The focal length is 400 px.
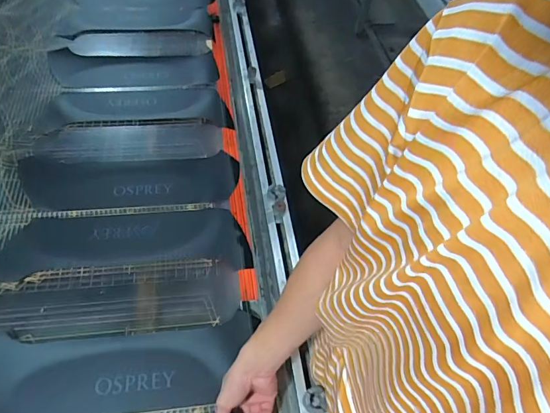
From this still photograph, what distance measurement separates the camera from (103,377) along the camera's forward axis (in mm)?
647

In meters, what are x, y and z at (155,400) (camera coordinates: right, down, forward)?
(-0.197, 0.316, 0.644)

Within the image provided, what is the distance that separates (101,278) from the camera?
743 millimetres

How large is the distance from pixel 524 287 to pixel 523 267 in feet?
0.035

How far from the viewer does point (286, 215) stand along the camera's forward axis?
832 millimetres

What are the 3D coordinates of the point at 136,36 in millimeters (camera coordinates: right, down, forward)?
(-434, -533, 1188)

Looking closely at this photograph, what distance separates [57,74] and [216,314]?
0.814 metres

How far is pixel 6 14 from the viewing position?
1.202 m

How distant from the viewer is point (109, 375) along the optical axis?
65.1cm

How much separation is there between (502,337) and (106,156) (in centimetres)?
87.4

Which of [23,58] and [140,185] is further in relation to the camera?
[23,58]

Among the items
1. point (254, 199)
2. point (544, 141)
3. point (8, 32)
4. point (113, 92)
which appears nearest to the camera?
point (544, 141)

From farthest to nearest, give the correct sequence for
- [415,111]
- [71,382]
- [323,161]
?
[71,382] → [323,161] → [415,111]

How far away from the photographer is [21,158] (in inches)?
34.67

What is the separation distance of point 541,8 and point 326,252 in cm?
33.8

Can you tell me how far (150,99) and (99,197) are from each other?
330 millimetres

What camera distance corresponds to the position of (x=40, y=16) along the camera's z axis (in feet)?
4.004

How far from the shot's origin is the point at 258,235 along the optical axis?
0.831m

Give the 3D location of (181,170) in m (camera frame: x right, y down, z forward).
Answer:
(-0.218, -0.083, 0.899)

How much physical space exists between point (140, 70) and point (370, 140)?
2.977ft

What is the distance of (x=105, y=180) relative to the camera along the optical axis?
0.865 metres
